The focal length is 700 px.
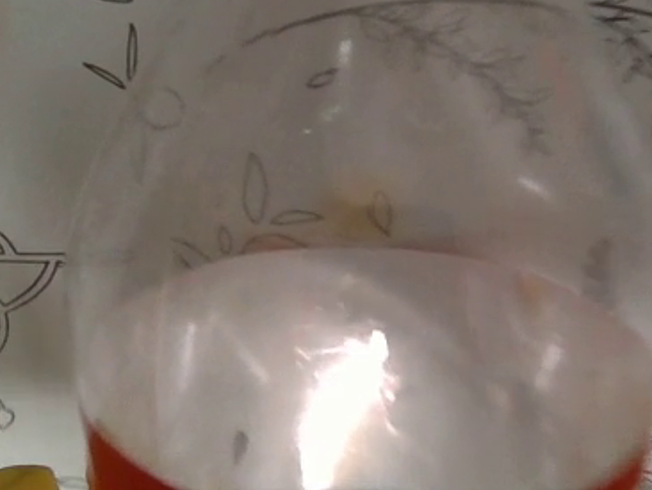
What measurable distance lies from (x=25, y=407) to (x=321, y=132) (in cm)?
6.5

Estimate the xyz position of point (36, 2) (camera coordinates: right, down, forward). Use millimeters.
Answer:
(-39, -33, 96)

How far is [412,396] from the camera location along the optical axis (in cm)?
11.6

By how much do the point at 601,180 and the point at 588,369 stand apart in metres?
0.033

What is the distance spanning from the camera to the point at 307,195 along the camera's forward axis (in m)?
0.105

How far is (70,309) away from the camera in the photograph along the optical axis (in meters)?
0.110

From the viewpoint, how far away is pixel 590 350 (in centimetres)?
11.5

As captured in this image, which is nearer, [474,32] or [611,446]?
[474,32]

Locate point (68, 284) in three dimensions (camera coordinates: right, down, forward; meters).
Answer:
(-0.039, 0.006, 0.108)

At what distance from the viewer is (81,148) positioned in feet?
0.335

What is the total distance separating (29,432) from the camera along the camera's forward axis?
116 mm

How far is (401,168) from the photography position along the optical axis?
0.342ft

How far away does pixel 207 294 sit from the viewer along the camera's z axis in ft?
0.359
